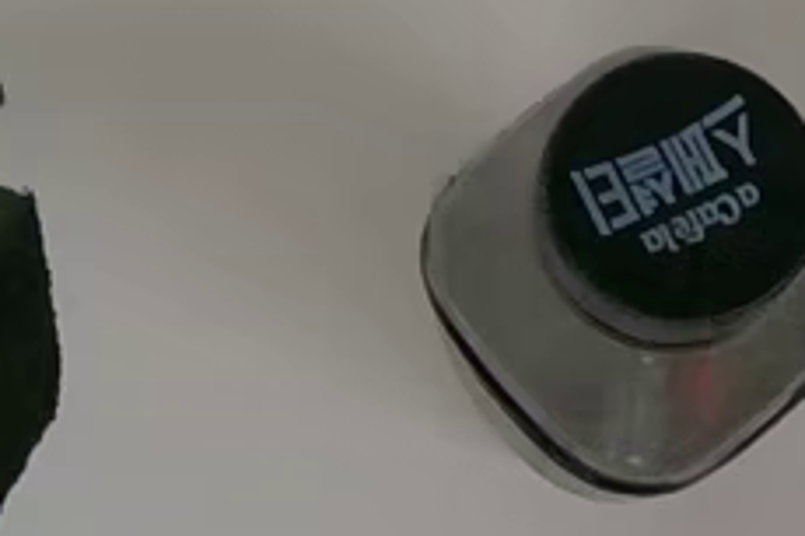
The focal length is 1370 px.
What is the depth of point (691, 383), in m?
0.20
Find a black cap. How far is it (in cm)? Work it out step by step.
Location: (687, 190)
Edges: (684, 54), (684, 324)
Apparent span = 324 - 54 = 270 px
Actual span ≈ 3.7 cm
Distance from the camera = focal length · actual span / apparent span = 1370 · 3.7 / 270 = 18.8 cm
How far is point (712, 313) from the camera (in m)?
0.18
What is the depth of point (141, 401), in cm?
33.3
